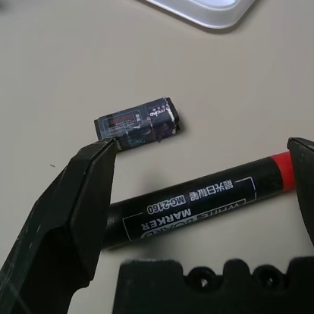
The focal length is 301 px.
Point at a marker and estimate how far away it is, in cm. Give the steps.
Pixel: (195, 204)
Edges: (189, 180), (201, 220)
Apparent size = sqrt((201 - 189)**2 + (220 - 180)**2) = 42 px
True size ~ 1.8 cm
Depth = focal length * true size / apparent size = 301 * 1.8 / 42 = 12.9 cm
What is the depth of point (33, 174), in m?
0.155
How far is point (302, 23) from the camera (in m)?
0.204
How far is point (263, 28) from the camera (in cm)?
20.2
